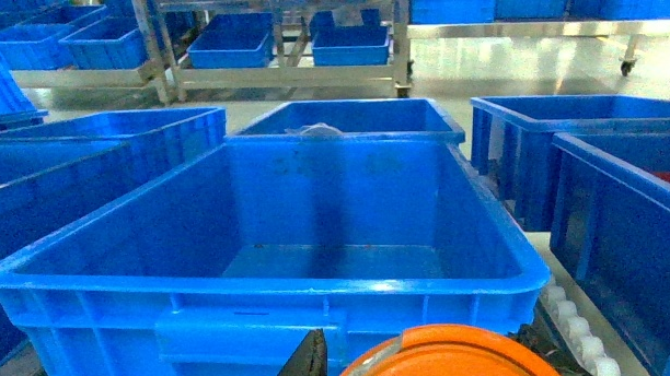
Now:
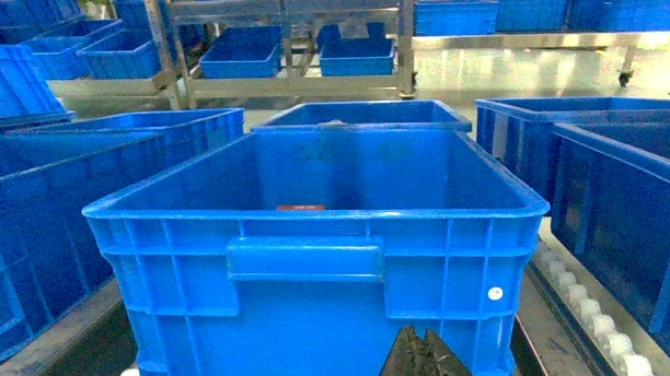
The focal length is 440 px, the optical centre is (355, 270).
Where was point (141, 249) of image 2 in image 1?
[58, 322]
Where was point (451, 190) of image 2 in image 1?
[441, 208]
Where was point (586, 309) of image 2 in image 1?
[587, 349]
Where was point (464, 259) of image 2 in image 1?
hidden
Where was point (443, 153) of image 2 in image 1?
[433, 166]
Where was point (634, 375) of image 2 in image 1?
out of view
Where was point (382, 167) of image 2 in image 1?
[367, 181]
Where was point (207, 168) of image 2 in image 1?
[165, 194]
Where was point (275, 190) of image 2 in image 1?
[251, 205]
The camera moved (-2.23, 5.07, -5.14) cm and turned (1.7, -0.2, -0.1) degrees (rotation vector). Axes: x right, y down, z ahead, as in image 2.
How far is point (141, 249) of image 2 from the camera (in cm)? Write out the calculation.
In image 1: (58, 322)
Lens distortion: small
Corrected for the turn = (58, 322) rotated by (-1.7, 0.2, 0.1) degrees = (59, 335)
Shift in y = 335 - 249 = 86 px
Pixels from centre = 335 - 270 = 65 px
Depth = (focal length × move down - pixels from centre × move ahead) / shift = (440 × 5.07 - 65 × (-5.14)) / 86 = (2230.8 - (-334.1)) / 86 = 2564.9 / 86 = 29.8 cm
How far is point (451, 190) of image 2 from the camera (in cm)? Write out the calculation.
In image 1: (441, 208)
Lens distortion: small
Corrected for the turn = (441, 208) rotated by (-1.7, 0.2, 0.1) degrees = (442, 221)
Shift in y = 221 - 190 = 31 px
Pixels from centre = 221 - 270 = -49 px
Depth = (focal length × move down - pixels from centre × move ahead) / shift = (440 × 5.07 - (-49) × (-5.14)) / 31 = (2230.8 - 251.86) / 31 = 1978.94 / 31 = 63.8 cm
